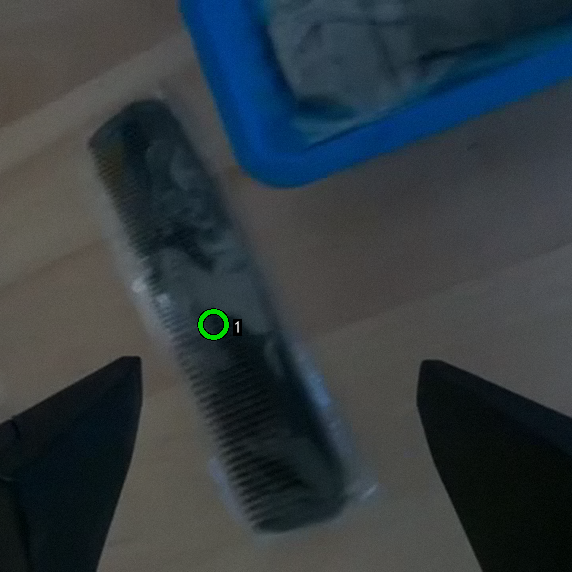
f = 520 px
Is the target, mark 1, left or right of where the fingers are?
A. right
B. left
B
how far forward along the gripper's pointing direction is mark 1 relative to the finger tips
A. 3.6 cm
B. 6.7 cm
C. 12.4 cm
A
